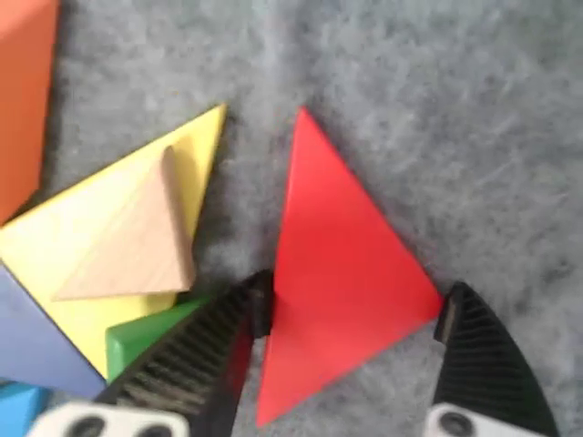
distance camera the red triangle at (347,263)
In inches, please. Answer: It's roughly 4.4 inches from the lens.
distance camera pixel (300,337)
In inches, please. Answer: It's roughly 4.6 inches from the lens.
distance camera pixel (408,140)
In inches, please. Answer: It's roughly 4.1 inches from the lens.
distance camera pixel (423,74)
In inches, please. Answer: It's roughly 3.9 inches from the lens.
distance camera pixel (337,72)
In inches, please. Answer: It's roughly 3.9 inches from the lens.
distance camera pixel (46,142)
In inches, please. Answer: It's roughly 4.2 inches from the lens.
